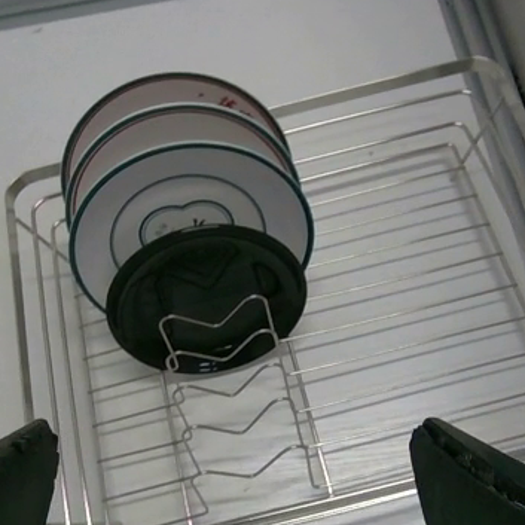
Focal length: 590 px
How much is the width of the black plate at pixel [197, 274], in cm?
It measures about 14.7 centimeters.

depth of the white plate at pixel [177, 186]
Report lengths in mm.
Roughly 402 millimeters.

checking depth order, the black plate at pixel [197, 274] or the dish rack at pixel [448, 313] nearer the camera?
The black plate is closest.

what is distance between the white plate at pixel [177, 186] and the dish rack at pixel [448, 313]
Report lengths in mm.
Just about 253 millimeters.

